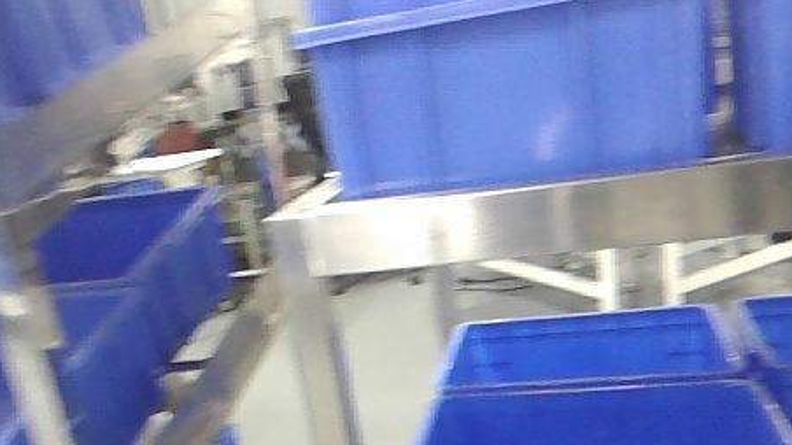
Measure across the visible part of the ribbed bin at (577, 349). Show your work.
Physical size ≈ 43.6 cm
Edges: (445, 357), (732, 341)
Size in pixels = √((732 − 445)² + (357 − 341)²) = 287 px
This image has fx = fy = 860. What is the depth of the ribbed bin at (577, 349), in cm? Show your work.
Distance = focal length × physical size / size in pixels = 860 × 43.6 / 287 = 130.6 cm
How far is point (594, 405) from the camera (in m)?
1.156
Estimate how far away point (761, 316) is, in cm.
138.7
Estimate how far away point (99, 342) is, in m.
1.023
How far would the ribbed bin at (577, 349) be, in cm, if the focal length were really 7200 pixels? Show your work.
Distance = focal length × physical size / size in pixels = 7200 × 43.6 / 287 = 1093.8 cm
